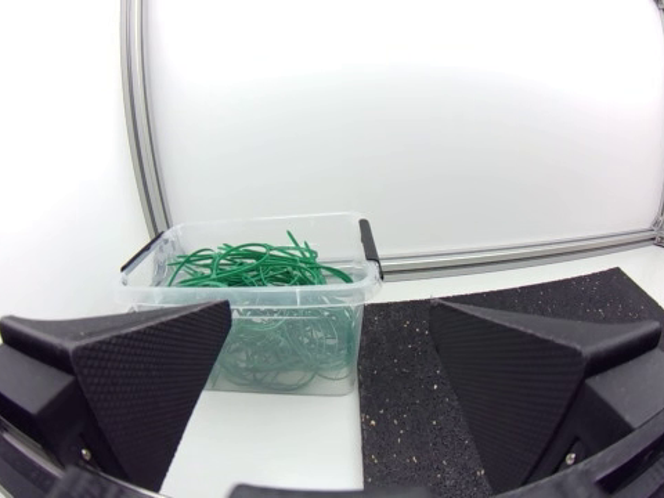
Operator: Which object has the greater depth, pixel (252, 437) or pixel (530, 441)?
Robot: pixel (252, 437)
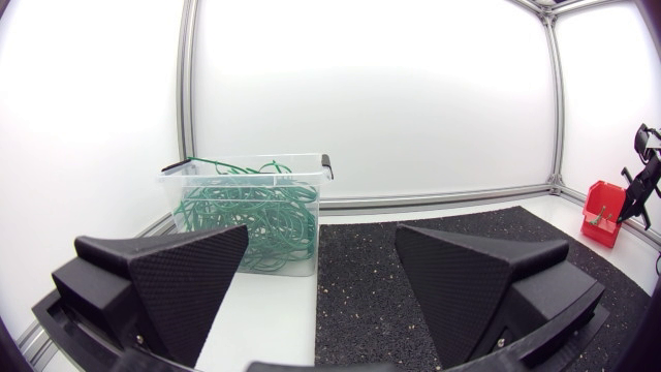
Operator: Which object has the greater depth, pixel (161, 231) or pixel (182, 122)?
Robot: pixel (182, 122)
